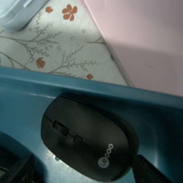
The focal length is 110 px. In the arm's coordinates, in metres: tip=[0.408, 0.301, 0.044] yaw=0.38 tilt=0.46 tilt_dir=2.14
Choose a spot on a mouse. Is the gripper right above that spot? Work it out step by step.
Mouse: at (88, 137)
Where the gripper would land: (85, 158)
Gap right in the image ~ 0.004 m
Gap up in the image ~ 0.017 m
Image right, in the arm's axes = (cos(yaw), sin(yaw)) = (cos(0.38), sin(0.38)) = (0.929, 0.371)
Image up, in the arm's axes = (-sin(yaw), cos(yaw)) = (-0.371, 0.929)
Move = gap right * image right + gap up * image up = 0.004 * (0.929, 0.371) + 0.017 * (-0.371, 0.929) = (-0.003, 0.017) m
Target = tip + move = (0.408, 0.301) + (-0.003, 0.017) = (0.405, 0.318) m
Distance to move = sqrt((-0.003)**2 + 0.017**2) = 0.017 m
Lined up (within 0.02 m)? 0.017 < 0.02, so yes
